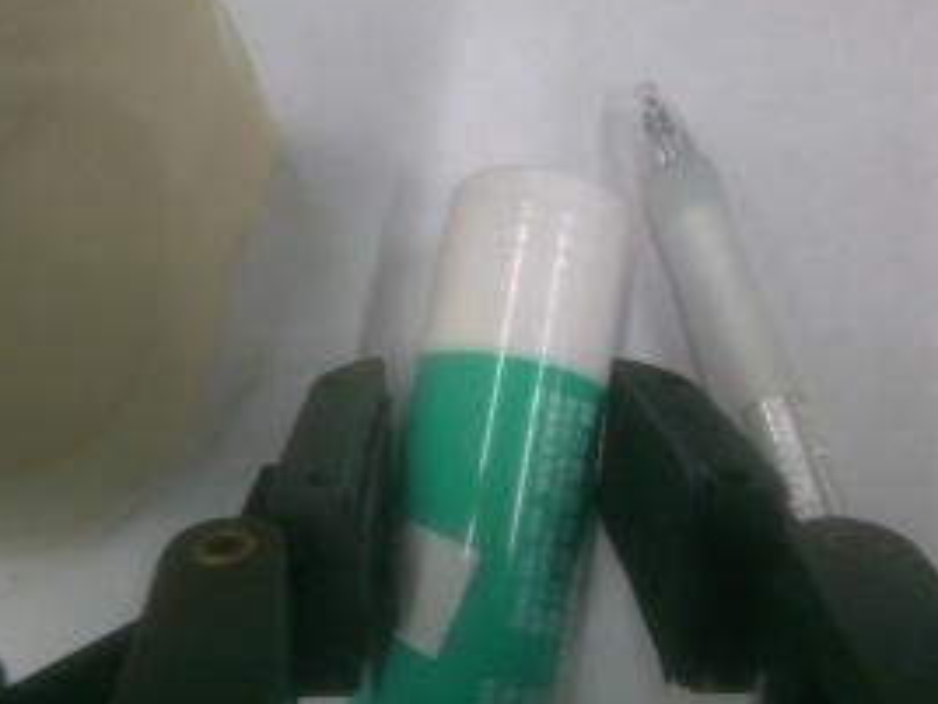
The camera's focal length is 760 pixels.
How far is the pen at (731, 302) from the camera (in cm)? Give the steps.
Physical size: about 1.1 cm
Edges: (686, 320), (758, 292)
Apparent size = sqrt((758 - 686)^2 + (320 - 292)^2) = 77 px
Distance = focal length * physical size / apparent size = 760 * 1.1 / 77 = 10.9 cm
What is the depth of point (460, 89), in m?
0.131
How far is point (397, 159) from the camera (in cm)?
12.9
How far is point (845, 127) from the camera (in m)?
0.125
